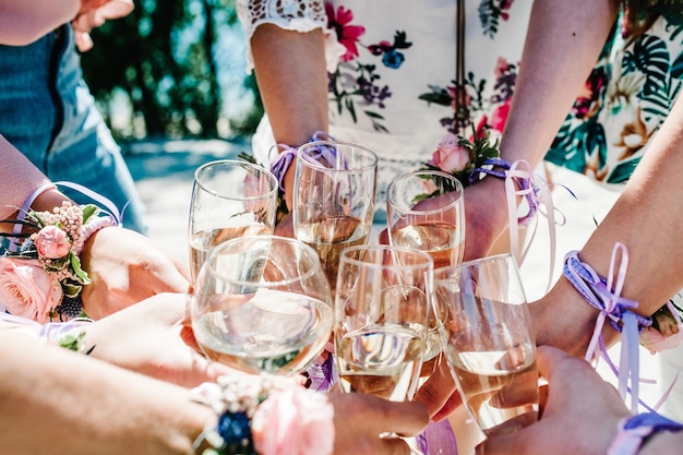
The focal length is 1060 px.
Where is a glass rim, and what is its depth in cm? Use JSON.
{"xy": [271, 240], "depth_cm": 66.4}
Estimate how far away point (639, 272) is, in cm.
71.4
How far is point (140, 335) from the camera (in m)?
0.658
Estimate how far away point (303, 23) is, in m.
0.916
